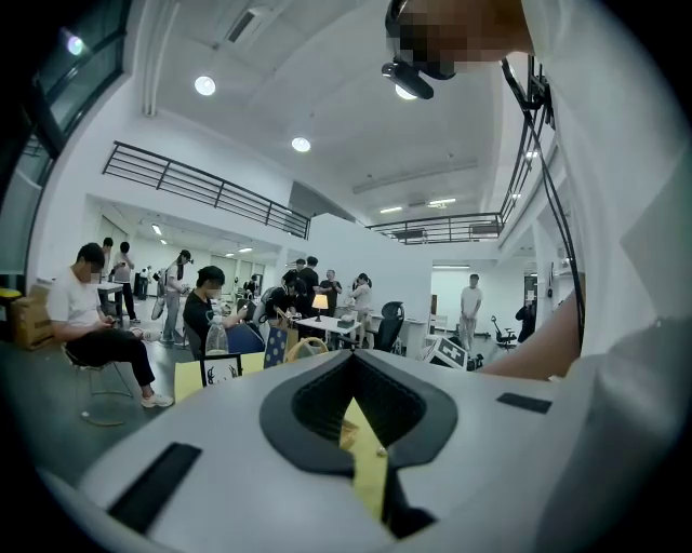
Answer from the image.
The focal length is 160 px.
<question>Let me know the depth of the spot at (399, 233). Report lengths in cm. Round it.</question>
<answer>Its depth is about 525 cm.</answer>
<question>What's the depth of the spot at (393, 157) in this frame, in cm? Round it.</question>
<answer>Looks like 448 cm.</answer>
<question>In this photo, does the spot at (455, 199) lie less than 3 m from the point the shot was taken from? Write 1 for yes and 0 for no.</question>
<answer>0</answer>
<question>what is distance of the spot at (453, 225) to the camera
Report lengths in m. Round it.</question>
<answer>Estimated at 4.48 m.</answer>
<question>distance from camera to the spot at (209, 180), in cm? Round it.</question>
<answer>Maybe 288 cm.</answer>
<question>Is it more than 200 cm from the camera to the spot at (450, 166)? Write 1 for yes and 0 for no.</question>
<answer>1</answer>
